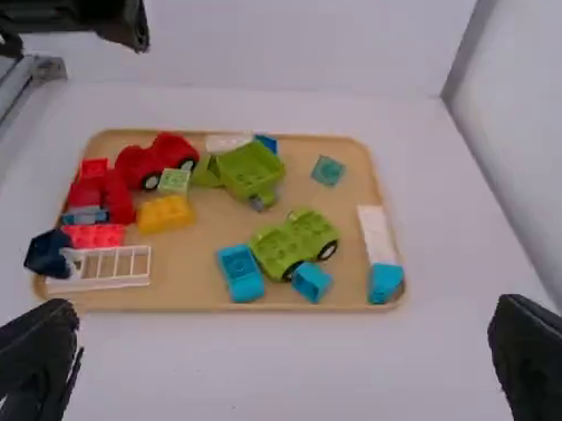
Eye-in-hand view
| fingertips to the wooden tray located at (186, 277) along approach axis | 0.283 metres |
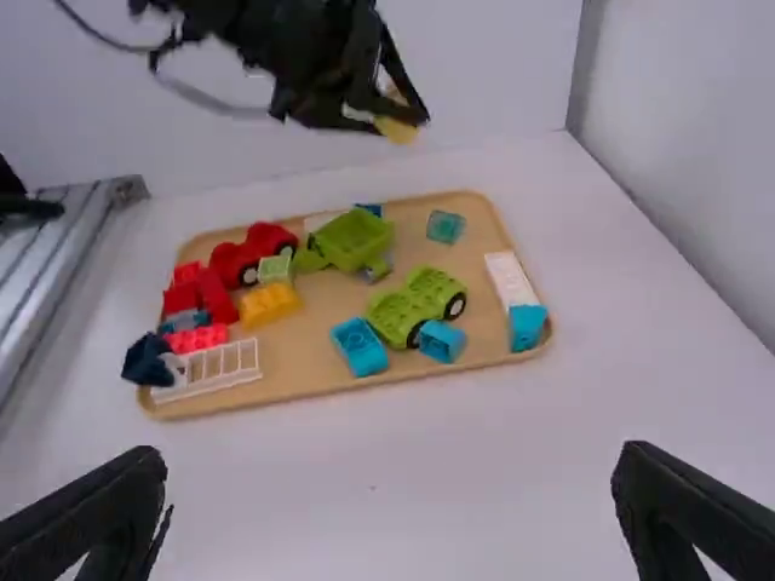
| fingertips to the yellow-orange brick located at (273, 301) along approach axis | 0.350 metres |
